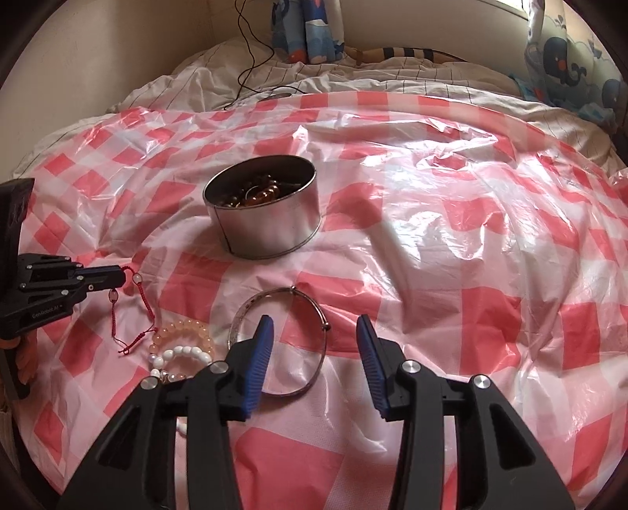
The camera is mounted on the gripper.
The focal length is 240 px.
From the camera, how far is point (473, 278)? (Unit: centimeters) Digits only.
13.6

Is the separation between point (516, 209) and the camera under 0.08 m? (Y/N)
N

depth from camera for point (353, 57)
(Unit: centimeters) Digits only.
60.4

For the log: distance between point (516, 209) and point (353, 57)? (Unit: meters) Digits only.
0.797

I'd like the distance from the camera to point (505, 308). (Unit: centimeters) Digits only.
12.2

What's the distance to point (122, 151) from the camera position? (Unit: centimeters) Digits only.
32.2

